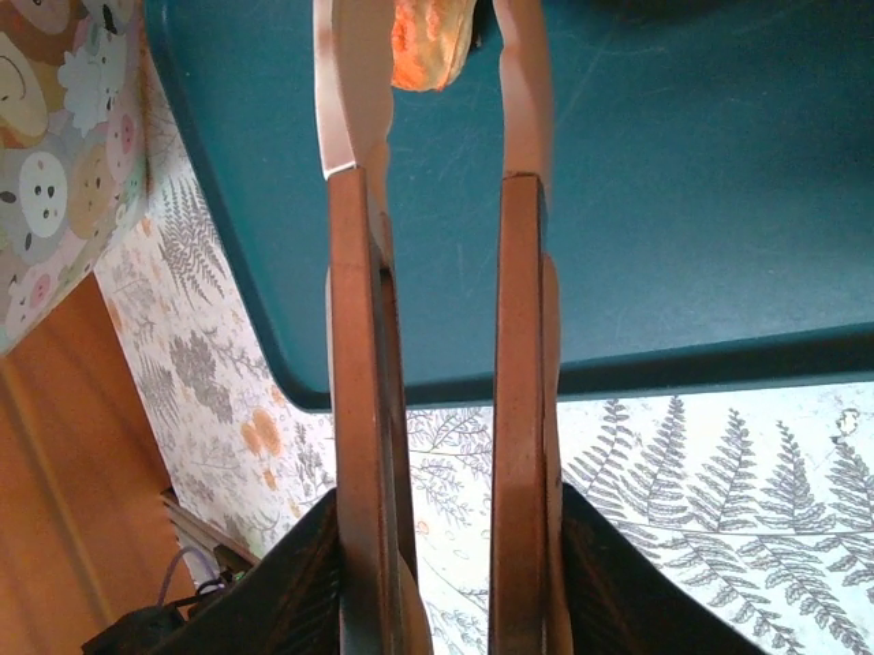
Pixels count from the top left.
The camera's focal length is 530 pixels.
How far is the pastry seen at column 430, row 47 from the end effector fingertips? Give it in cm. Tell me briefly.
About 12.6 centimeters from the pastry seen at column 430, row 47.

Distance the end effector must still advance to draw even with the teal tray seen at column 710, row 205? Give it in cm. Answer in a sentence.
The teal tray seen at column 710, row 205 is 6.7 centimeters ahead.

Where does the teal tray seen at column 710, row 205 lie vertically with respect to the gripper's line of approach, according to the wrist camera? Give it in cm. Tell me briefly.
3.9 centimeters up relative to the gripper axis.

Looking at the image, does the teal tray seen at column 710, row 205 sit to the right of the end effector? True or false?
True

